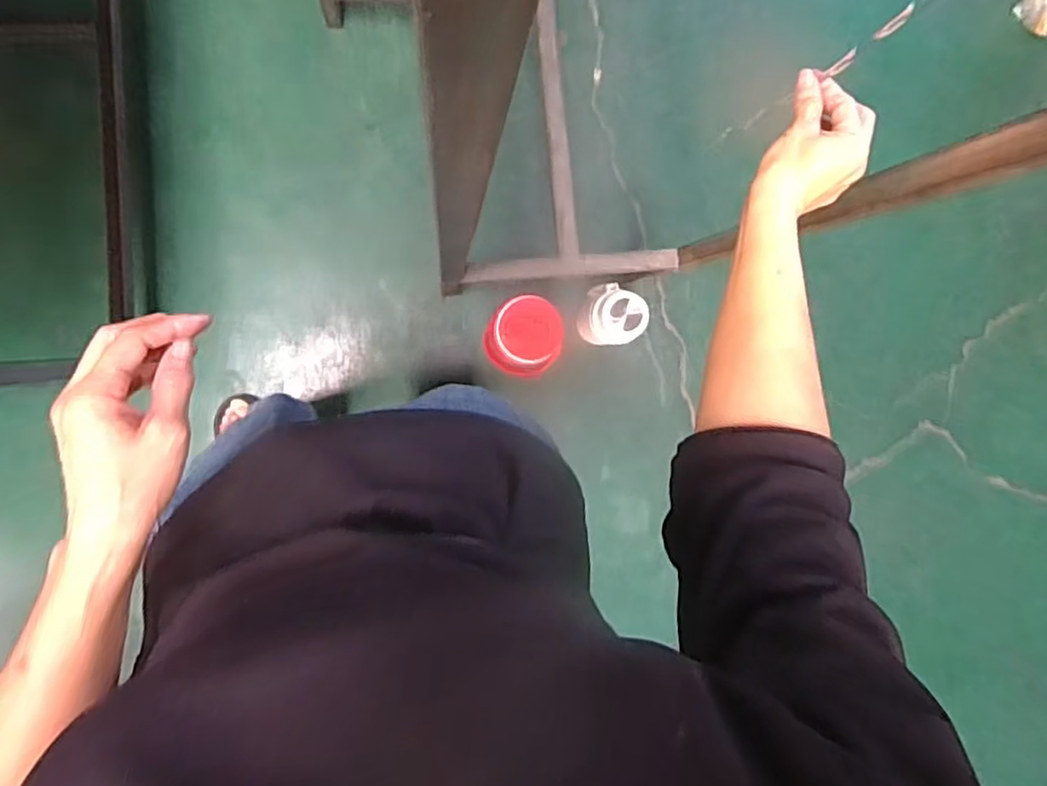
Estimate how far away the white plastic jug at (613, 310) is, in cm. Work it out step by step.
Endpoints: (577, 316), (651, 316)
True size ≈ 13.6 cm
Size in pixels = 651 - 577 = 74 px
Focal length ≈ 660 px
Distance = focal length × true size / size in pixels = 660 × 13.6 / 74 = 121.3 cm
